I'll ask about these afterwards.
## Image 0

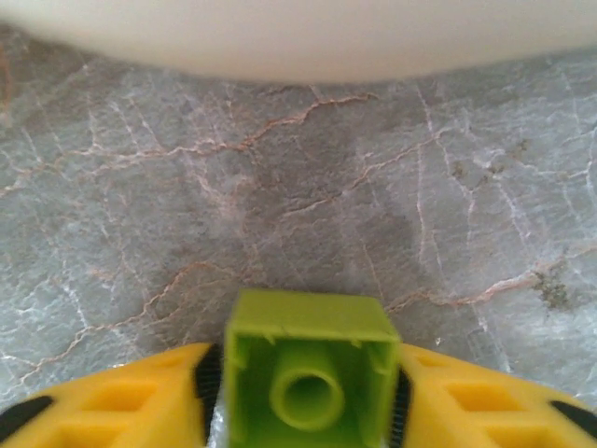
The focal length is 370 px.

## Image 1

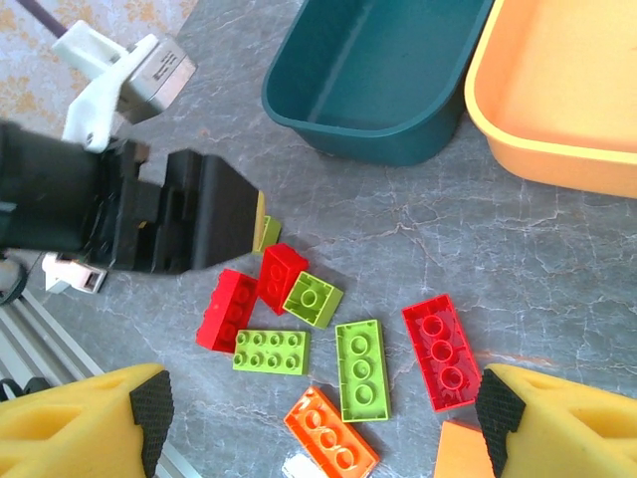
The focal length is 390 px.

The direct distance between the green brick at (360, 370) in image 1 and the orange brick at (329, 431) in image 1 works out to 0.045 m.
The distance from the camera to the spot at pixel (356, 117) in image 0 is 0.083 m.
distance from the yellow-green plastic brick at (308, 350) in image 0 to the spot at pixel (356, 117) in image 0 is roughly 0.053 m
